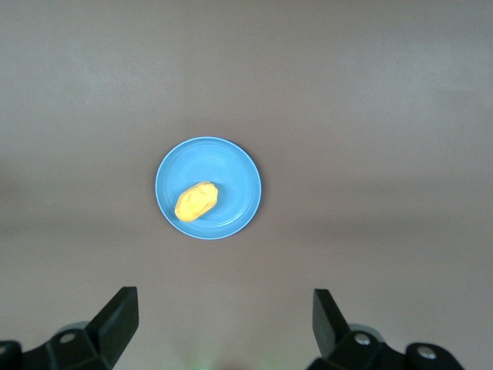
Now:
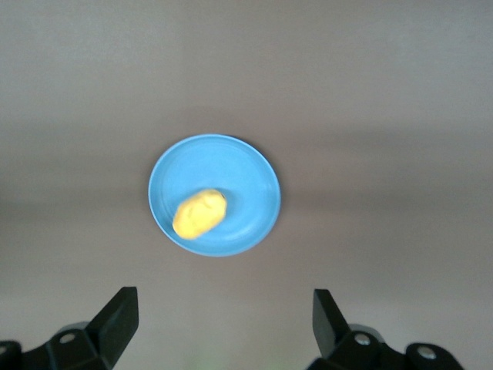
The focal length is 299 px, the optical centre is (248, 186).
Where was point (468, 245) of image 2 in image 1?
[420, 230]
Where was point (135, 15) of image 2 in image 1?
[151, 49]
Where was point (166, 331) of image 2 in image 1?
[164, 315]
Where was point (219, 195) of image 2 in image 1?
[212, 185]
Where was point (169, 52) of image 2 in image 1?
[175, 76]
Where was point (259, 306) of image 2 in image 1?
[247, 289]
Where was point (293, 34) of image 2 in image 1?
[268, 62]
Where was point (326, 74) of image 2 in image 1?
[294, 91]
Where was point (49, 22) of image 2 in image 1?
[87, 55]
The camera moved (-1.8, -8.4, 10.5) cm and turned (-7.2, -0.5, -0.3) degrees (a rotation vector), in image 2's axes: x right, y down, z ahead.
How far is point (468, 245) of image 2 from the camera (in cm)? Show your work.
Same point in image 1: (420, 230)
Lens distortion: small
Corrected for the turn = (420, 230) rotated by (7.2, 0.5, 0.3) degrees = (421, 193)
Disparity in y = 193 - 245 = -52 px
Pixels from centre = 193 - 186 = 7 px
Depth = (focal length × move down - pixels from centre × move ahead) / disparity = (299 × (-8.4) - 7 × 10.5) / (-52) = (-2511.6 - 73.5) / (-52) = -2585.1 / (-52) = 49.7 cm
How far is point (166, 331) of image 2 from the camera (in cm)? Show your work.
Same point in image 1: (164, 315)
Lens distortion: small
Corrected for the turn = (164, 315) rotated by (7.2, 0.5, 0.3) degrees = (170, 272)
Disparity in y = 272 - 331 = -59 px
Pixels from centre = 272 - 186 = 86 px
Depth = (focal length × move down - pixels from centre × move ahead) / disparity = (299 × (-8.4) - 86 × 10.5) / (-59) = (-2511.6 - 903) / (-59) = -3414.6 / (-59) = 57.9 cm
